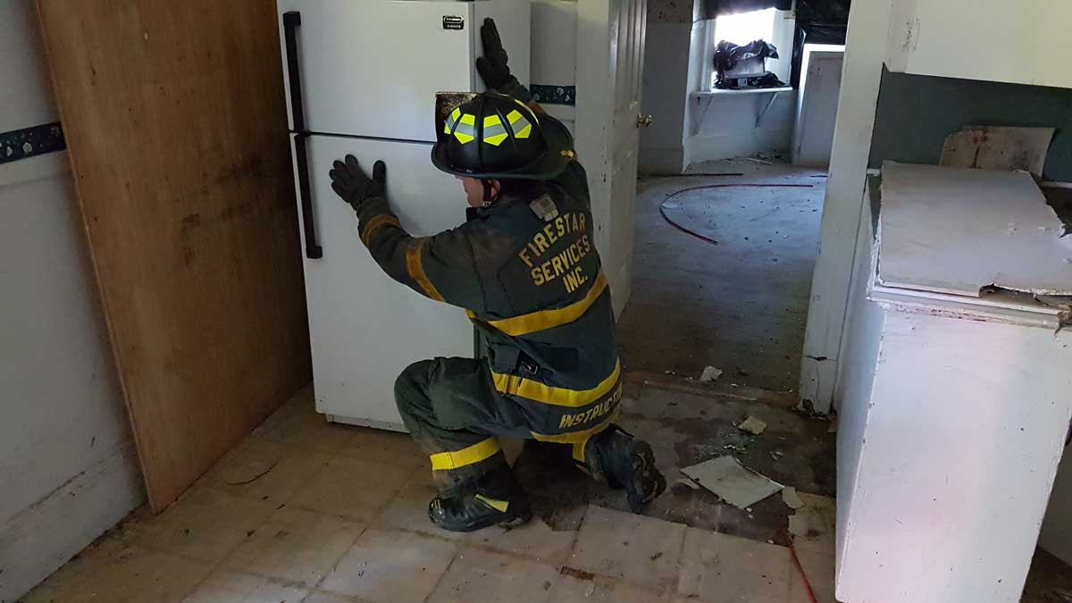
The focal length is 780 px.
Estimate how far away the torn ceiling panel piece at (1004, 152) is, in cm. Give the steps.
Edge pixels: (943, 139), (1046, 153)
Physical span ≈ 31.1 cm
Span in pixels = sqrt((1046 - 943)^2 + (153 - 139)^2) = 104 px
Depth = focal length * physical span / span in pixels = 780 * 31.1 / 104 = 233.2 cm
